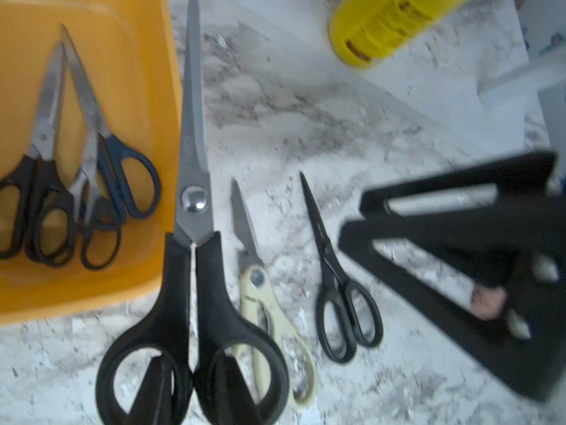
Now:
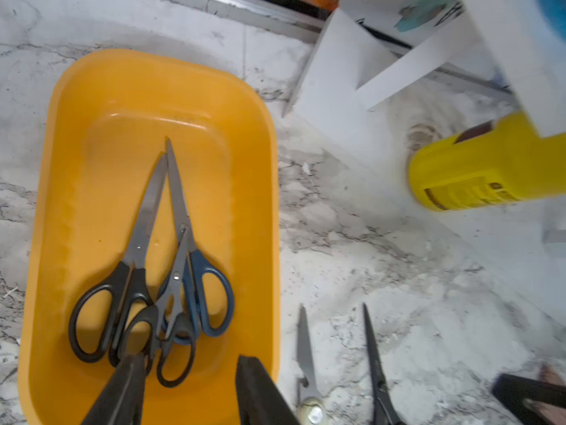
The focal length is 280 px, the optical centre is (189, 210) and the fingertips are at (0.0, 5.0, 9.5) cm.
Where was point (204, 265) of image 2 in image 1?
[122, 150]
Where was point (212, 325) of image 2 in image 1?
[139, 209]
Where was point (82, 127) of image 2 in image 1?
out of view
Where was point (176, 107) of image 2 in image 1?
out of view
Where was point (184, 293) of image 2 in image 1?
[102, 179]
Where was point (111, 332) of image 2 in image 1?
[22, 226]
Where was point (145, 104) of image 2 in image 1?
out of view
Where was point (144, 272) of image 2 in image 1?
[55, 164]
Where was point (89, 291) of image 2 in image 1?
out of view
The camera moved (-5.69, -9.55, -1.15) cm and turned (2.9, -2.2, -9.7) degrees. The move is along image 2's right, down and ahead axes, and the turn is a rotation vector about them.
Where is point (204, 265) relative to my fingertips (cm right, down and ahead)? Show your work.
In image 1: (122, 150)
Lens distortion: small
With the camera's turn undone = (122, 150) rotated by (-2.9, 2.2, 9.7) degrees = (143, 156)
Parallax in y = 156 − 265 = -109 px
Pixels from centre = 156 − 210 = -54 px
Depth = (focal length × move down − pixels from centre × move ahead) / parallax = (280 × (-9.55) − (-54) × (-1.15)) / (-109) = (-2674 − 62.1) / (-109) = -2736.1 / (-109) = 25.1 cm
Right of the camera ≈ 1.3 cm
Down from the camera ≈ 4.5 cm
Offset = (right, down, depth) − fingertips = (1.3, 4.5, 25.1) − (0.0, 5.0, 9.5) = (1.3, -0.5, 15.6) cm
Between the fingers? no
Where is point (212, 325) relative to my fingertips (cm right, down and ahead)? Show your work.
In image 1: (139, 209)
Lens distortion: small
With the camera's turn undone = (139, 209) rotated by (-2.9, 2.2, 9.7) degrees = (150, 216)
Parallax in y = 216 − 325 = -109 px
Pixels from centre = 216 − 210 = 6 px
Depth = (focal length × move down − pixels from centre × move ahead) / parallax = (280 × (-9.55) − 6 × (-1.15)) / (-109) = (-2674 − (-6.9)) / (-109) = -2667.1 / (-109) = 24.5 cm
Right of the camera ≈ 2.0 cm
Down from the camera ≈ 9.3 cm
Offset = (right, down, depth) − fingertips = (2.0, 9.3, 24.5) − (0.0, 5.0, 9.5) = (2.0, 4.3, 15.0) cm
Between the fingers? no
